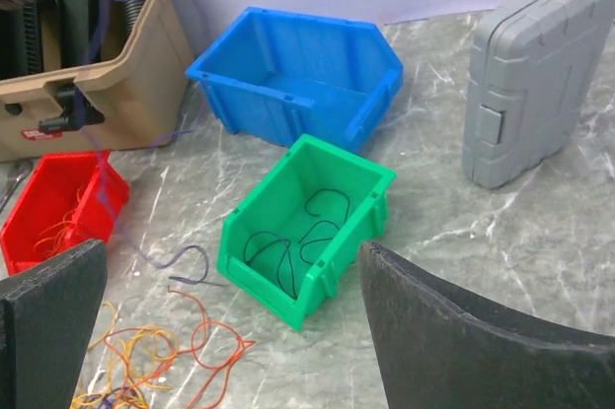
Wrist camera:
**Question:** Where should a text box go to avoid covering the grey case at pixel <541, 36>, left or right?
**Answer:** Left

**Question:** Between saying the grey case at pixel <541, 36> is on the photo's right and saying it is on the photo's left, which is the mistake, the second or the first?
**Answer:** The second

